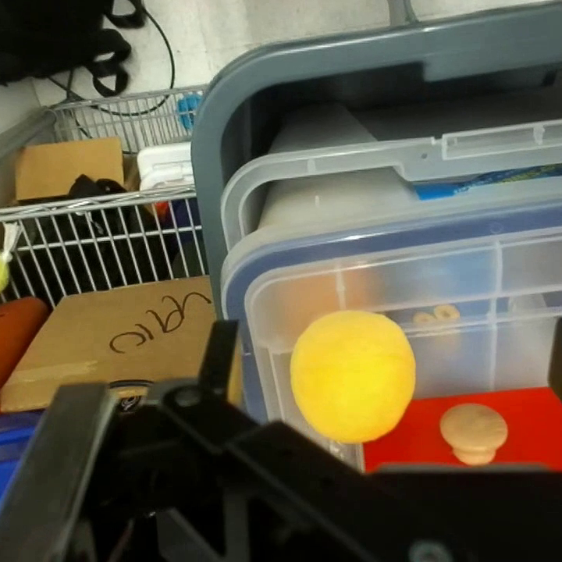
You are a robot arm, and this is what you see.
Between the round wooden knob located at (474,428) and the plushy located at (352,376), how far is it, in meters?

0.076 meters.

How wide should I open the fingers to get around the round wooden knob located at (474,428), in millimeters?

35 millimeters.

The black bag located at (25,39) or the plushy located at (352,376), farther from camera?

The black bag.

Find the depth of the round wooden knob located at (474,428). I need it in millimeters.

299 millimeters.

